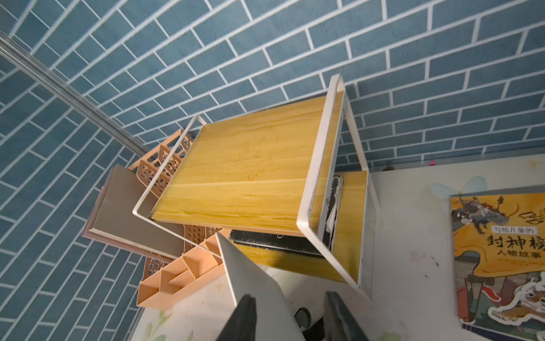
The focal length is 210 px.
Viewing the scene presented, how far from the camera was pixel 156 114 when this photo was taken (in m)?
0.671

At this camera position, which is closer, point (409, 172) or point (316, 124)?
point (316, 124)

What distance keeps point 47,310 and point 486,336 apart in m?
0.986

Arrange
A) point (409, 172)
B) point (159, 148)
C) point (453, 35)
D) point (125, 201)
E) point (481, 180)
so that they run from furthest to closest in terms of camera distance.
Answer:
point (159, 148)
point (125, 201)
point (409, 172)
point (481, 180)
point (453, 35)

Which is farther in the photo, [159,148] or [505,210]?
[159,148]

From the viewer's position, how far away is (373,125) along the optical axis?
0.505 m

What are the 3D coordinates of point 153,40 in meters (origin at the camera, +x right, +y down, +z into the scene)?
(-0.252, -0.257, 0.478)

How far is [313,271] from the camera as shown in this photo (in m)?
0.344

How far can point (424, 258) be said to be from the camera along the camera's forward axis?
41.2 cm

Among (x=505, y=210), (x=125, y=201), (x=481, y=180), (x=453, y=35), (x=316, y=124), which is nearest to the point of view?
(x=316, y=124)

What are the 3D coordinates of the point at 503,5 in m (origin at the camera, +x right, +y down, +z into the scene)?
(0.334, -0.223, 0.296)

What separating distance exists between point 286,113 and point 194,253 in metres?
0.500

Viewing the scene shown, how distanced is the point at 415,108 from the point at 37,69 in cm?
95.0

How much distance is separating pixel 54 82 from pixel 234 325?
86.1 centimetres

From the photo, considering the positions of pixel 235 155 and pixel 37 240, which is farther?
pixel 37 240

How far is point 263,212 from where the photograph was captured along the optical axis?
243 millimetres

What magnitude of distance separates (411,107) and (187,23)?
0.488 metres

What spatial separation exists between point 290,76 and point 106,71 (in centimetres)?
47.9

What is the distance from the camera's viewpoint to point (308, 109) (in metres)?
0.312

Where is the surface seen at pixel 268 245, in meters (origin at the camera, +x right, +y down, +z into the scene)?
(-0.005, 0.133, 0.394)

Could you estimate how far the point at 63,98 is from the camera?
25.79 inches

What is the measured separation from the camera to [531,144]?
441 mm

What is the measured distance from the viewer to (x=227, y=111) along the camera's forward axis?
0.593 meters
